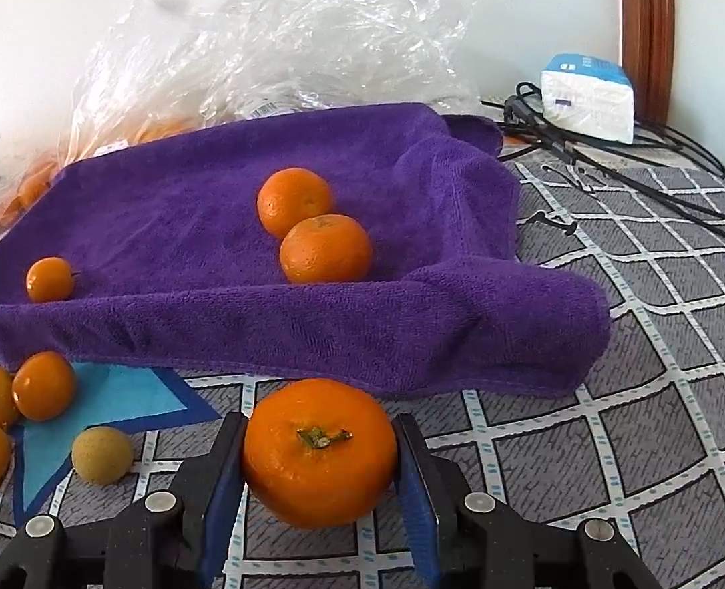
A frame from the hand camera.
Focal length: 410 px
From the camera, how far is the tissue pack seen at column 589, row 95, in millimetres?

Estimated at 296 mm.

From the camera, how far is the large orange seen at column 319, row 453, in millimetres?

Estimated at 89 mm.

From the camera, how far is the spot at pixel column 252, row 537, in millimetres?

Estimated at 113 mm.

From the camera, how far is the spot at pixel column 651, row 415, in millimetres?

Estimated at 122 mm.

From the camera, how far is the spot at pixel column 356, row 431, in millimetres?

Estimated at 95 mm.

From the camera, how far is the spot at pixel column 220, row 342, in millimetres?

Estimated at 157 mm.

